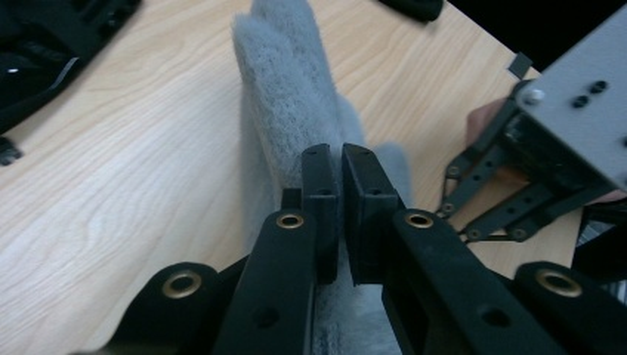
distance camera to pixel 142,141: 0.204 m
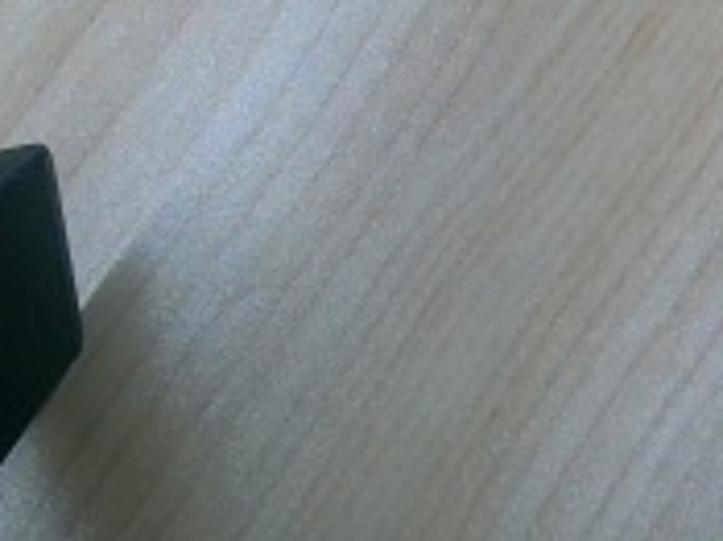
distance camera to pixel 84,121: 0.107 m
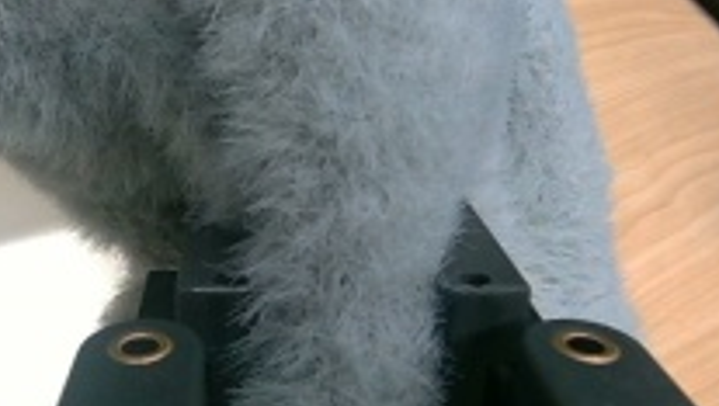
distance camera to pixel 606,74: 0.492 m
